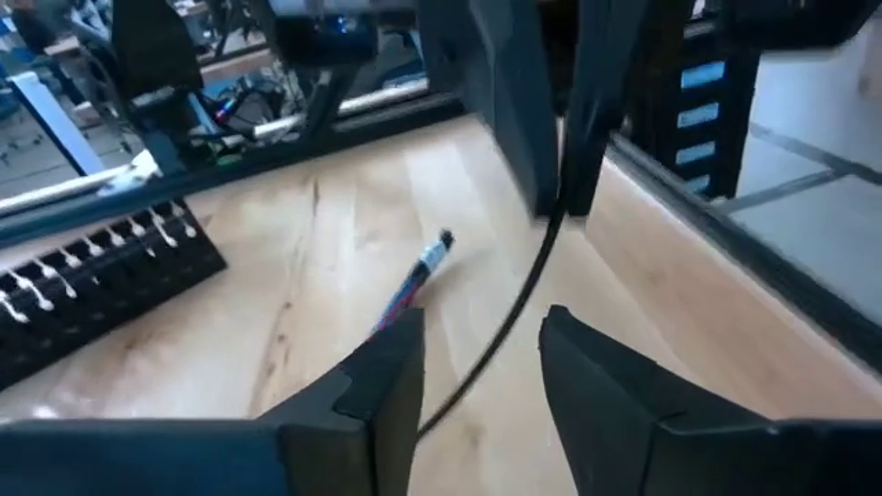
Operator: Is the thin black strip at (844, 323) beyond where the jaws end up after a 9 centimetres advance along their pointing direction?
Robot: no
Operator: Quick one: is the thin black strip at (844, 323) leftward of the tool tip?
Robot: no
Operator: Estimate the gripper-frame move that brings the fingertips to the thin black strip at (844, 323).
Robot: 14.2 centimetres to the right; 2.8 centimetres down; 5.3 centimetres forward
